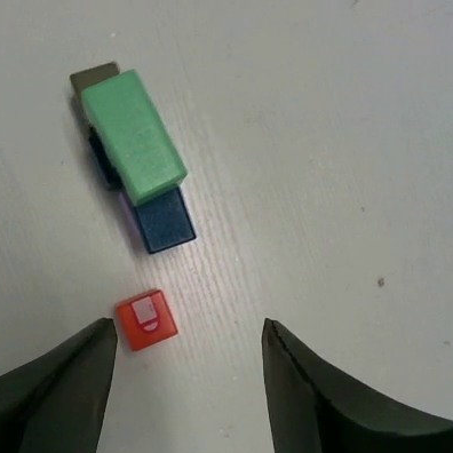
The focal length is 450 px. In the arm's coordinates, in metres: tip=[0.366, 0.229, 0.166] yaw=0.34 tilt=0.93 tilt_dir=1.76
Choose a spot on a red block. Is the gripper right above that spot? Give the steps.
Red block: at (144, 315)
Going straight down, the gripper lands at: (154, 314)
Error right in the picture: about -0.006 m
Error up in the picture: about 0.000 m
Picture right, in the arm's axes = (cos(yaw), sin(yaw)) = (cos(0.34), sin(0.34)) = (0.943, 0.333)
Picture up, in the arm's axes = (-sin(yaw), cos(yaw)) = (-0.333, 0.943)
Move = error right * picture right + error up * picture up = -0.006 * (0.943, 0.333) + 0.000 * (-0.333, 0.943) = (-0.006, -0.002) m
Target = tip + move = (0.366, 0.229) + (-0.006, -0.002) = (0.360, 0.227) m
Length of the move = sqrt((-0.006)^2 + (-0.002)^2) = 0.006 m
Lined up (within 0.02 m)? 0.006 < 0.02, so yes
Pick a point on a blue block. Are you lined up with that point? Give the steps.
Blue block: at (163, 217)
Going straight down, the gripper lands at: (154, 314)
Error right in the picture: about 0.003 m
Error up in the picture: about 0.055 m
Picture right, in the arm's axes = (cos(yaw), sin(yaw)) = (cos(0.34), sin(0.34)) = (0.943, 0.333)
Picture up, in the arm's axes = (-sin(yaw), cos(yaw)) = (-0.333, 0.943)
Move = error right * picture right + error up * picture up = 0.003 * (0.943, 0.333) + 0.055 * (-0.333, 0.943) = (-0.015, 0.053) m
Target = tip + move = (0.366, 0.229) + (-0.015, 0.053) = (0.351, 0.282) m
Length of the move = sqrt((-0.015)^2 + 0.053^2) = 0.055 m
Lined up (within 0.02 m)? 0.055 >= 0.02, so no
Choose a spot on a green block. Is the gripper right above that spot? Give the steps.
Green block: at (121, 113)
Going straight down, the gripper lands at: (154, 314)
Error right in the picture: about -0.022 m
Error up in the picture: about 0.101 m
Picture right, in the arm's axes = (cos(yaw), sin(yaw)) = (cos(0.34), sin(0.34)) = (0.943, 0.333)
Picture up, in the arm's axes = (-sin(yaw), cos(yaw)) = (-0.333, 0.943)
Move = error right * picture right + error up * picture up = -0.022 * (0.943, 0.333) + 0.101 * (-0.333, 0.943) = (-0.054, 0.088) m
Target = tip + move = (0.366, 0.229) + (-0.054, 0.088) = (0.312, 0.317) m
Length of the move = sqrt((-0.054)^2 + 0.088^2) = 0.103 m
Lined up (within 0.02 m)? 0.103 >= 0.02, so no
